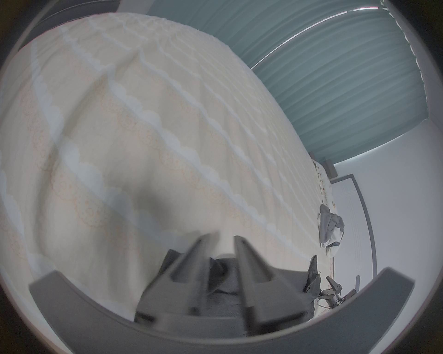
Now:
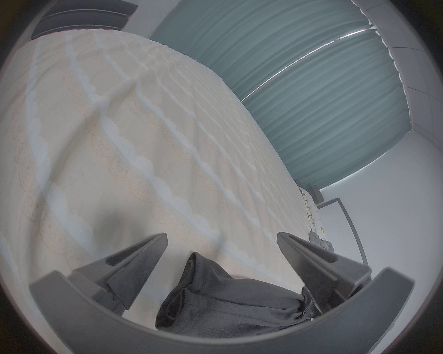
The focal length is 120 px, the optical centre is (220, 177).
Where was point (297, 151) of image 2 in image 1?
[311, 122]
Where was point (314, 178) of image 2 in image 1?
[329, 152]
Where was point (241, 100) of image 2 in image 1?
[250, 67]
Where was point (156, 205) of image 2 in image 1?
[164, 152]
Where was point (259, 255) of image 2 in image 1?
[269, 214]
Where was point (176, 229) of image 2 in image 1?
[185, 176]
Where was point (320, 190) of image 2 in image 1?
[334, 165]
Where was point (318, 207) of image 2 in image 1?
[331, 182]
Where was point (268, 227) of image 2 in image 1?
[279, 190]
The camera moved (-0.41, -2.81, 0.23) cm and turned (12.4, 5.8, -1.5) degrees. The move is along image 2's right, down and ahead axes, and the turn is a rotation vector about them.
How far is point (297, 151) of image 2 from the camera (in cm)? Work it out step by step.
In image 1: (311, 122)
Lens distortion: too large to triangulate
Estimated depth ≈ 136.1 cm
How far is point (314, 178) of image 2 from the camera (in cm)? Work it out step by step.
In image 1: (329, 152)
Lens distortion: too large to triangulate
Estimated depth ≈ 150.9 cm
